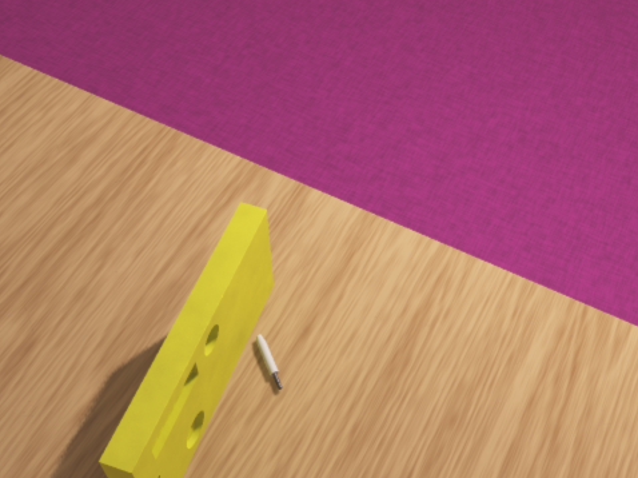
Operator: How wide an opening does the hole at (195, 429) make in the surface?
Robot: Around 2.8 centimetres
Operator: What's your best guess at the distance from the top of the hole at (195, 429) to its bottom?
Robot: Around 0.5 centimetres
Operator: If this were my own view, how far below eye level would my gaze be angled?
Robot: Around 55°
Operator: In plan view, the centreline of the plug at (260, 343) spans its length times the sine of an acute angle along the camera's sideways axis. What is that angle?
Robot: Around 22°
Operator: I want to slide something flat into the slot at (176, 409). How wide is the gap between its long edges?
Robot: Around 1.9 centimetres
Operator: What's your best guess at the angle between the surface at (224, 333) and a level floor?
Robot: Around 90°
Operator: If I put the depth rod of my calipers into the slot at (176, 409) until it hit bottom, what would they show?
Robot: Around 0.5 centimetres
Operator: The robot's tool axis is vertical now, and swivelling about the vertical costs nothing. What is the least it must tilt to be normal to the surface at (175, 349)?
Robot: Around 0°
